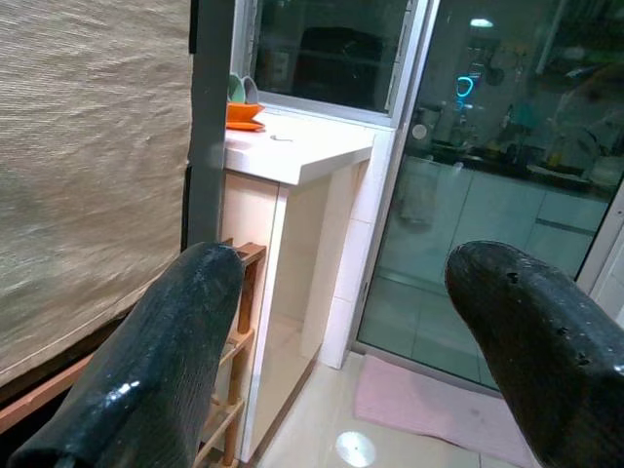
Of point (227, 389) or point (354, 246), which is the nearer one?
point (227, 389)

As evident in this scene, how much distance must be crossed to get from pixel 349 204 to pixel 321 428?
0.617 meters

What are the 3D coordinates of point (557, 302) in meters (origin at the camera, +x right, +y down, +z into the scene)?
(0.041, 0.012, 0.066)

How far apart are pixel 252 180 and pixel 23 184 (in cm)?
44.0

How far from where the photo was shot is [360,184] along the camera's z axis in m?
1.101

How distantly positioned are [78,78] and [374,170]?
2.838 ft

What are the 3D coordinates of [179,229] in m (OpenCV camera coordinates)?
(-0.158, 0.000, 0.467)

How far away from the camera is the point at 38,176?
11.20 inches

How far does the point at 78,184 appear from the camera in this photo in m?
0.317

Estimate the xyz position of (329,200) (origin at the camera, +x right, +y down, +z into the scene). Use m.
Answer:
(0.037, -0.067, 0.912)

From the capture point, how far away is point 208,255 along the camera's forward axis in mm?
83

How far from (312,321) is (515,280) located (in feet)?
3.355

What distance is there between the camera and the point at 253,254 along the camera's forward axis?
0.695 m

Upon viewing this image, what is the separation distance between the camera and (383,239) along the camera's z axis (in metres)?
1.287

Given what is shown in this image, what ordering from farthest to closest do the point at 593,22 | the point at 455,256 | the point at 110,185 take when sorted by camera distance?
the point at 593,22, the point at 110,185, the point at 455,256

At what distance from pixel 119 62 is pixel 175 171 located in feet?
0.419

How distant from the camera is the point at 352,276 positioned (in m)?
1.187

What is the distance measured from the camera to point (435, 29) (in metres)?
1.073

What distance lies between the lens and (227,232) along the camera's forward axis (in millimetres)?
736

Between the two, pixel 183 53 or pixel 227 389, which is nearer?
pixel 183 53

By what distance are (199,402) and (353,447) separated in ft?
3.658

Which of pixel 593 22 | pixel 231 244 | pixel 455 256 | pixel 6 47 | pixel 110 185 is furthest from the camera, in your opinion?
pixel 593 22
